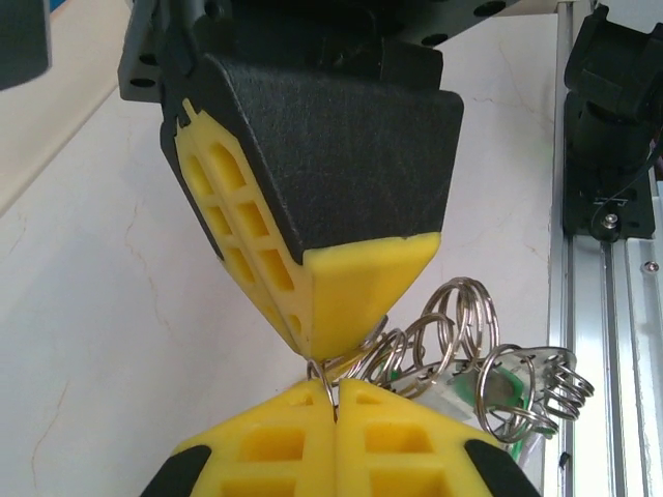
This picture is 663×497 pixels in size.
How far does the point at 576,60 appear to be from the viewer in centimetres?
32.8

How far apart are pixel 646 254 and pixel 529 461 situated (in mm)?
204

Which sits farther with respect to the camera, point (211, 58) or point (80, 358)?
point (80, 358)

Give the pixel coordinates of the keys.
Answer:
(497, 391)

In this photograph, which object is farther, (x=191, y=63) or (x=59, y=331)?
(x=59, y=331)

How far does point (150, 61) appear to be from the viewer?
10.0 cm

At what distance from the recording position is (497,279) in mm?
362

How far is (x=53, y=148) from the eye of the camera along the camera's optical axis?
0.669 meters

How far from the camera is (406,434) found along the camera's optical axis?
72mm

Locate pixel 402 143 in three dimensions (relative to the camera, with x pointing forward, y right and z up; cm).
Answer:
(8.3, 1.4, 2.1)

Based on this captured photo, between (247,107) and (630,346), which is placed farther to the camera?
(630,346)

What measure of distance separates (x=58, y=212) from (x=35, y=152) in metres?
0.176

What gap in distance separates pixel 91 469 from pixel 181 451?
37.0 cm

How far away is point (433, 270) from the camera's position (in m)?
0.379

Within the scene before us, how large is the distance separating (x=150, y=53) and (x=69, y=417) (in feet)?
1.312

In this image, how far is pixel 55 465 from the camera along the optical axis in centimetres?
35.2

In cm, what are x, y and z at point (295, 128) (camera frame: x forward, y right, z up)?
(7.1, -0.6, 2.1)

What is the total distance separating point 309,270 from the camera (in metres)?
0.075
